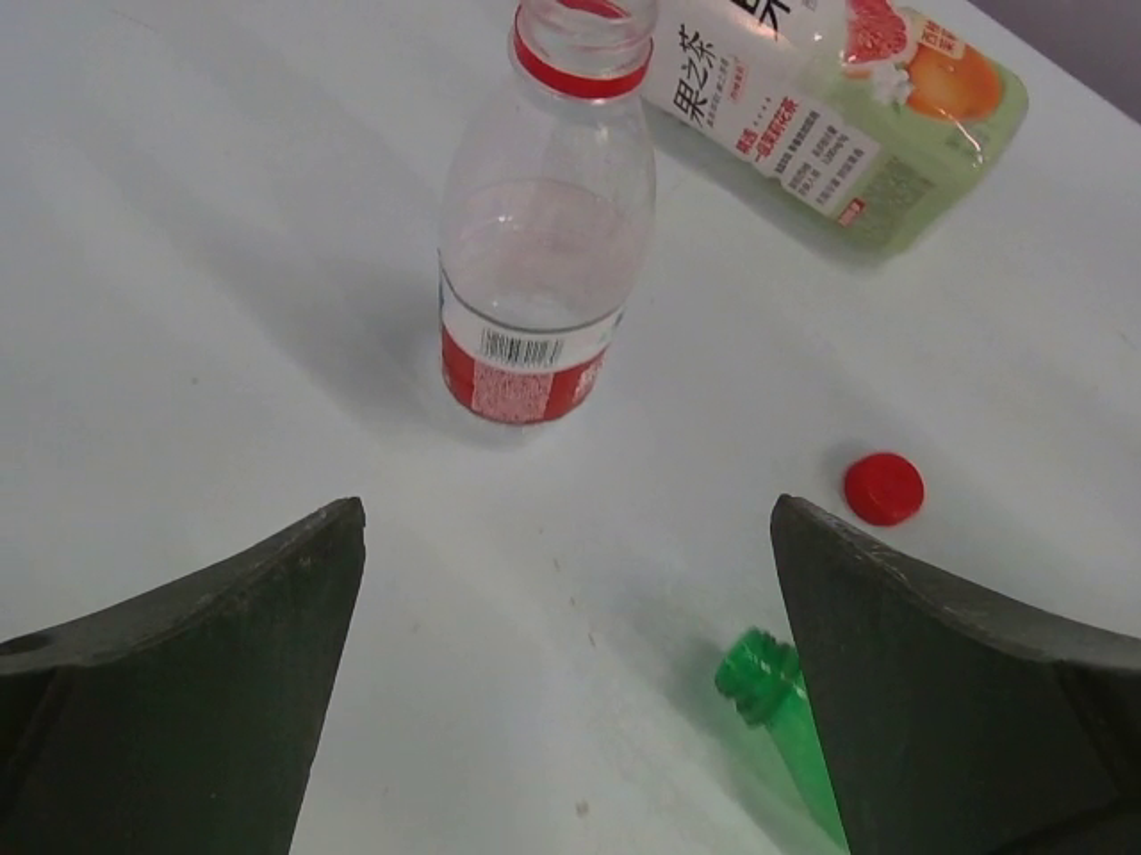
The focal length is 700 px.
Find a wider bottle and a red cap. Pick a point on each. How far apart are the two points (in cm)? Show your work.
Wider bottle: pixel (548, 196), depth: about 17.4 cm
Red cap: pixel (881, 485), depth: about 29.6 cm
Gap in the image plane: about 16.0 cm
Depth gap = 29.6 - 17.4 = 12.2 cm
Distance = sqrt(gap in the image plane^2 + depth gap^2) = sqrt(16.0^2 + 12.2^2) = 20.1 cm
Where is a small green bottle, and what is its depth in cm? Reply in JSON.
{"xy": [758, 675], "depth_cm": 23.2}
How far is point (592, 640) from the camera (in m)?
0.262
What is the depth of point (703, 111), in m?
0.342
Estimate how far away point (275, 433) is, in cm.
27.1
